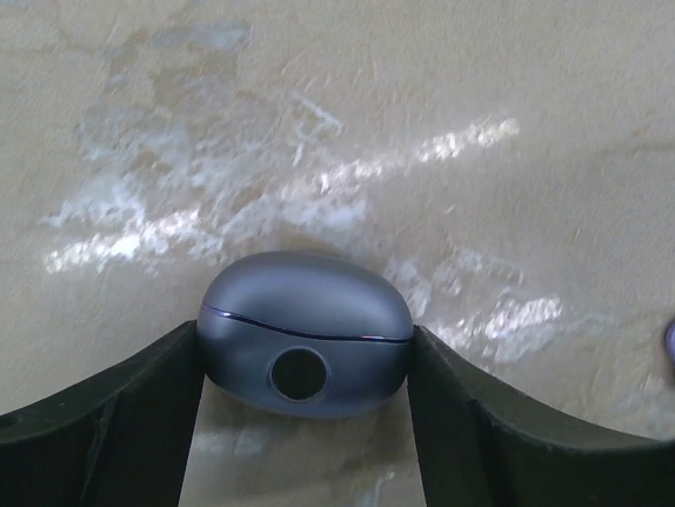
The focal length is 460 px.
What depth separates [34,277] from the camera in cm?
15.0

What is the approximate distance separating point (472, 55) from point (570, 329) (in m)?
0.10

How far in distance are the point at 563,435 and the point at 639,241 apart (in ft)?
0.39

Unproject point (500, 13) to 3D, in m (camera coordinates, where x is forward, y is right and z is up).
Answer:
(0.153, 0.054, 0.080)

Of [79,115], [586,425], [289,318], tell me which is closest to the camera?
[586,425]

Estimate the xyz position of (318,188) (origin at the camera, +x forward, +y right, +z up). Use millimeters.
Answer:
(153, -6, 21)

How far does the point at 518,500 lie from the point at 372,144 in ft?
0.37

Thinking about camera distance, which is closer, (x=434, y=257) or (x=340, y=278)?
(x=340, y=278)

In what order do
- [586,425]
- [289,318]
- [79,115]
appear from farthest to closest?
1. [79,115]
2. [289,318]
3. [586,425]

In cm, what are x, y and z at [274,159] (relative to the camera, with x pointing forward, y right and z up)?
(15.2, -2.1, 3.1)

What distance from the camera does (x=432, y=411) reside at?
0.366 ft

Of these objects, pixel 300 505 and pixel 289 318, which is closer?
pixel 289 318

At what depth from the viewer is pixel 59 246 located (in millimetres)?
150

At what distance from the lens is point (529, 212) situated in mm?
156

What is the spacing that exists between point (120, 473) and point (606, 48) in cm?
18.5

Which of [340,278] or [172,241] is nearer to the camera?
[340,278]

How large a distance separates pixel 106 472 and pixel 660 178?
18.2 cm

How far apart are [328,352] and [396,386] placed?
0.083ft

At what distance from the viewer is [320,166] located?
6.00 inches

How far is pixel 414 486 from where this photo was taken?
15.8cm

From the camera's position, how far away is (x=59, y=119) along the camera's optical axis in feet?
0.49

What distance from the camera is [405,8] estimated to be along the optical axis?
15.1cm

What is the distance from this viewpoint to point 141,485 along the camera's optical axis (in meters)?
0.09
